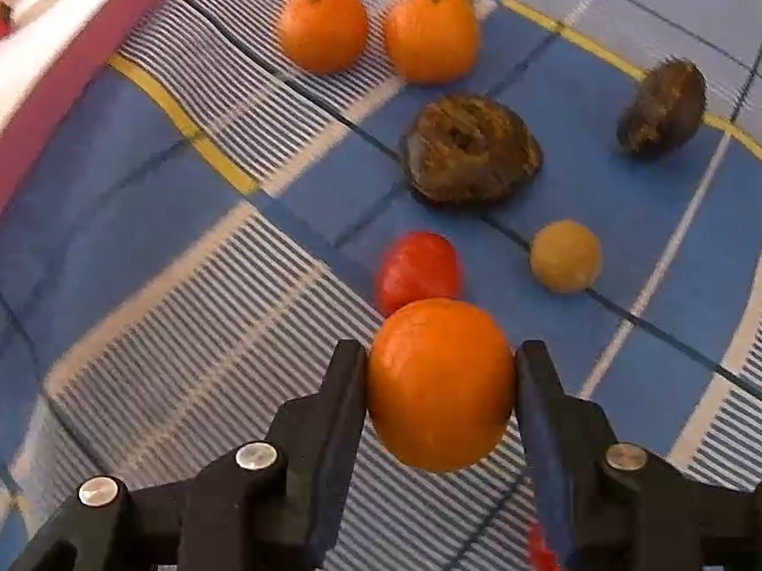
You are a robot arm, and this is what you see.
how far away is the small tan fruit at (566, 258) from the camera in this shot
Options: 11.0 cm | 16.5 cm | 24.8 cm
16.5 cm
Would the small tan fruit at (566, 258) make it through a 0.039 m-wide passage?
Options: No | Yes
Yes
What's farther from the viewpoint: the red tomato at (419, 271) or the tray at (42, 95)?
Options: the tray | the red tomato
the tray
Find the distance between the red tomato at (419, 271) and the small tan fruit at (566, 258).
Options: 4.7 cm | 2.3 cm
4.7 cm
